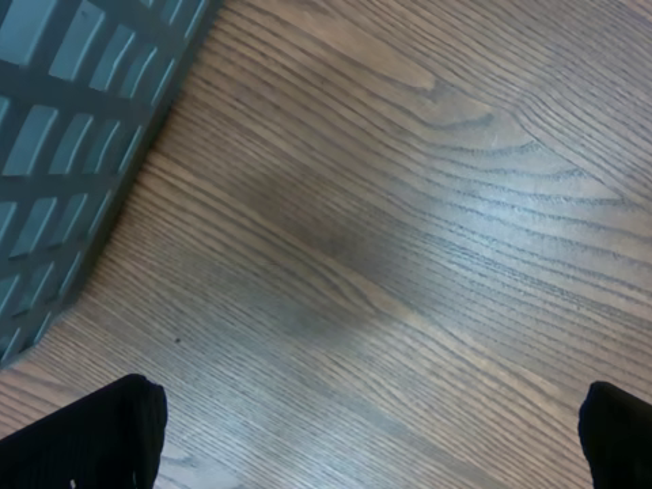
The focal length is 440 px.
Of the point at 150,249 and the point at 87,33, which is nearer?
the point at 87,33

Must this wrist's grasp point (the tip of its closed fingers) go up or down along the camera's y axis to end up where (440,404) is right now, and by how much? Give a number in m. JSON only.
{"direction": "down", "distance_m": 0.068}

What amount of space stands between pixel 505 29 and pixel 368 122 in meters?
0.095

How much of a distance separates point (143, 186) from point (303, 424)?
0.591ft

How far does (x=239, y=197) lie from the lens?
27.4 cm

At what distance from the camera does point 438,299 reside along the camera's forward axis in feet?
0.877

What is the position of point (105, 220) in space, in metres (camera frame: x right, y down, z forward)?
(-0.120, -0.013, 0.254)

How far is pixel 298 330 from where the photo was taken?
280mm

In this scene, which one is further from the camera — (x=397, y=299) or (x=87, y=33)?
(x=397, y=299)

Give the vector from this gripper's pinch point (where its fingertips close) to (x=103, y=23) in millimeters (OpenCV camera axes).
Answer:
(-85, -110, 64)

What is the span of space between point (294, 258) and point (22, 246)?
0.441 ft

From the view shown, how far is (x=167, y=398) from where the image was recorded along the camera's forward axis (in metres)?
0.296

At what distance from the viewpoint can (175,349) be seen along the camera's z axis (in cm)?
29.1

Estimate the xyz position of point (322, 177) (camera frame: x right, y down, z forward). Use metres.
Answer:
(-0.001, -0.040, 0.267)

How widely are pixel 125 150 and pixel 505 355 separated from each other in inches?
9.63

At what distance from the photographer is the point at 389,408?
27.9 cm

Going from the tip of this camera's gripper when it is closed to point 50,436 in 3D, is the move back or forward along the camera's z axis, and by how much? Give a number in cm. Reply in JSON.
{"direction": "back", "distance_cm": 2.4}

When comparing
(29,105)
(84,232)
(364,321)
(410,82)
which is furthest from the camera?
(364,321)

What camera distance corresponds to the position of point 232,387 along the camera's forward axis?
0.290 metres

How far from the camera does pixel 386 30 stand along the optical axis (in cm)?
25.3

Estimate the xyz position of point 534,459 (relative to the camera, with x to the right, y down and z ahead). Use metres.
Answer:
(0.135, 0.140, 0.272)

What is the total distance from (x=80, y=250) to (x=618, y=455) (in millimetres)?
247

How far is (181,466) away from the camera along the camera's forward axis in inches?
11.86

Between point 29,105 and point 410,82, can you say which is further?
point 410,82

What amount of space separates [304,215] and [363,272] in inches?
1.96

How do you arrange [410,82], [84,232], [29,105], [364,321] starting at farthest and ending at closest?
[364,321], [410,82], [84,232], [29,105]

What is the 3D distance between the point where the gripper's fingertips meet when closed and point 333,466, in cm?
22.4
